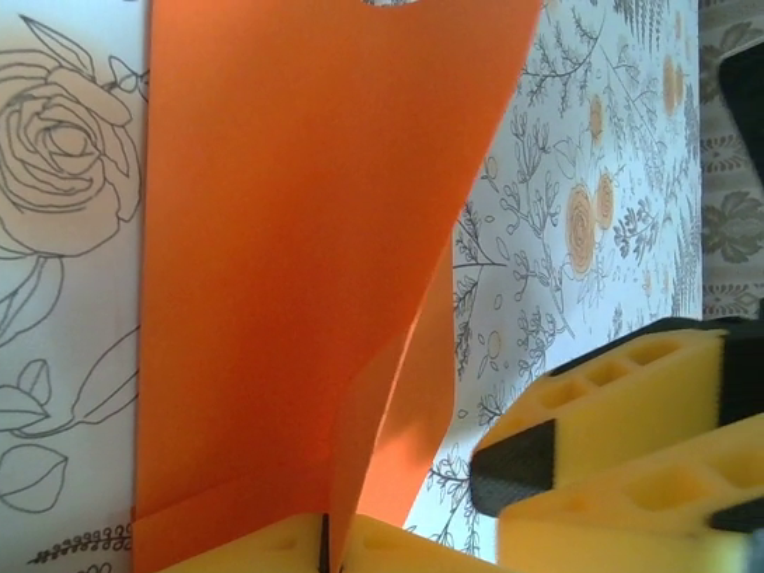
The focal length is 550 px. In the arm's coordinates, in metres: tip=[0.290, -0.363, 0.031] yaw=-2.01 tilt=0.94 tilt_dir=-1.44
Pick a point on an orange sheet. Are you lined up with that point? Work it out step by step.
Orange sheet: pixel (320, 133)
Going straight down, the gripper lands at: (274, 519)
Offset right in the picture ≈ 0.004 m
Offset up in the picture ≈ 0.071 m
Picture right, in the arm's axes = (cos(yaw), sin(yaw)) = (cos(-2.01), sin(-2.01)) = (-0.425, -0.905)
Picture up, in the arm's axes = (-sin(yaw), cos(yaw)) = (0.905, -0.425)
Move = offset right * picture right + offset up * picture up = 0.004 * (-0.425, -0.905) + 0.071 * (0.905, -0.425) = (0.063, -0.034) m
Goal = tip + move = (0.290, -0.363) + (0.063, -0.034) = (0.353, -0.397) m
Distance to move = sqrt(0.063^2 + (-0.034)^2) = 0.072 m
Lined up (within 0.02 m)? 0.072 >= 0.02, so no
